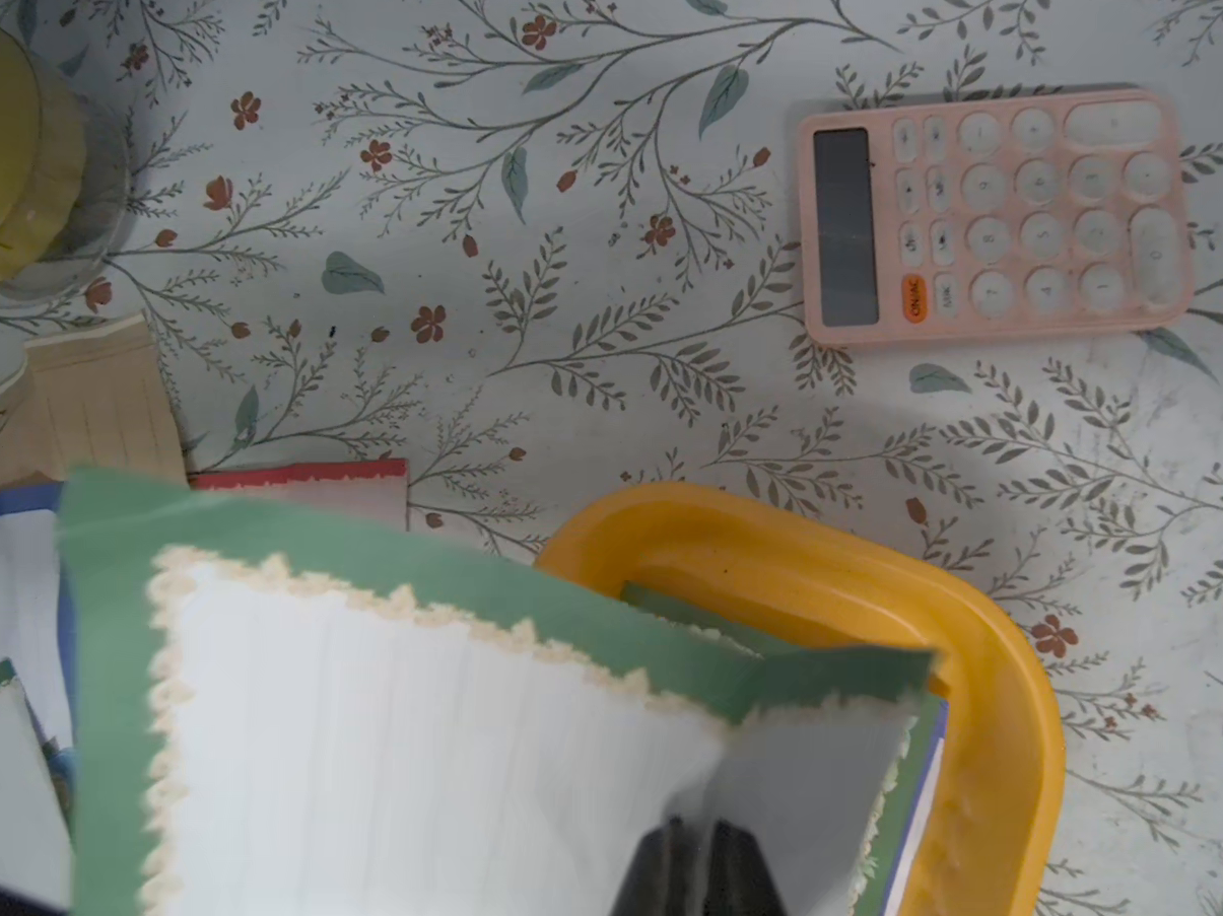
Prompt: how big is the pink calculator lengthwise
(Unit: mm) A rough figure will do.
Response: Estimated 142 mm.

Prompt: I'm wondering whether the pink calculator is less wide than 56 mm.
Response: No

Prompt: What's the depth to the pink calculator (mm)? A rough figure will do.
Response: About 257 mm from the camera.

